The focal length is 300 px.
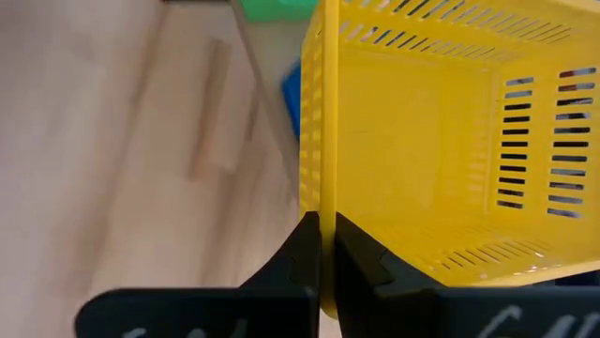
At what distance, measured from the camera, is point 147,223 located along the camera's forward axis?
342 mm

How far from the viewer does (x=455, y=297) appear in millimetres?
36

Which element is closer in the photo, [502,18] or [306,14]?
[502,18]

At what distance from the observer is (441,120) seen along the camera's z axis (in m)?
0.212

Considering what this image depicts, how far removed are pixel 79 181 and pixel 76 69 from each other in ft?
0.391

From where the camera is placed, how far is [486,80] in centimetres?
22.1

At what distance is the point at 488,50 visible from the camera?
201 mm

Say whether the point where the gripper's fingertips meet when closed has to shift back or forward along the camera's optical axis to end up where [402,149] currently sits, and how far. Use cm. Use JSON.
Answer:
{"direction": "forward", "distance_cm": 9.5}

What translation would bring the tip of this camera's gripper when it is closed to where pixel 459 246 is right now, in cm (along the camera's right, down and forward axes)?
(8.5, 2.6, 6.9)

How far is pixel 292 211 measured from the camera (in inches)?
18.27

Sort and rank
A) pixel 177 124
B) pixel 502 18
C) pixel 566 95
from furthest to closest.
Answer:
pixel 177 124
pixel 566 95
pixel 502 18

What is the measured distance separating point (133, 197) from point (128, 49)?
17.2 centimetres

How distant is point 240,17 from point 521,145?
258mm

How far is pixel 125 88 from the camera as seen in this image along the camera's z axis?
1.127 ft

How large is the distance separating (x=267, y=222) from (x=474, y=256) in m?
0.307

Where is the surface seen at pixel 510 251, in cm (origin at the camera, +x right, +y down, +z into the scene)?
(12.3, 4.6, 17.4)

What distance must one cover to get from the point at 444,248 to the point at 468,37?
12.7 cm

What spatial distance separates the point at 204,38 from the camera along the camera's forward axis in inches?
16.09

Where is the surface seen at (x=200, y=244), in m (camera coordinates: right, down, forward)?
(-0.121, 0.090, 0.375)

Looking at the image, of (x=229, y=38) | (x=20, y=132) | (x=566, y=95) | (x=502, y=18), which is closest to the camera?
(x=502, y=18)

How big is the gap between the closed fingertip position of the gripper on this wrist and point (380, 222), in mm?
105

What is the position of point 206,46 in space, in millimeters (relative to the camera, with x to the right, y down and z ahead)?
(-123, -169, 409)

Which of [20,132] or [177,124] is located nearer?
[20,132]

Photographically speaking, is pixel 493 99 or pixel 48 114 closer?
pixel 493 99

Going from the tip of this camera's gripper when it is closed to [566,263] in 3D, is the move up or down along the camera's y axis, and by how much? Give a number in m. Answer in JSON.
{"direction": "down", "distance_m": 0.031}

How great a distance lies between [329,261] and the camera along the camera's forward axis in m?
0.092

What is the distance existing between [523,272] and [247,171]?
336mm
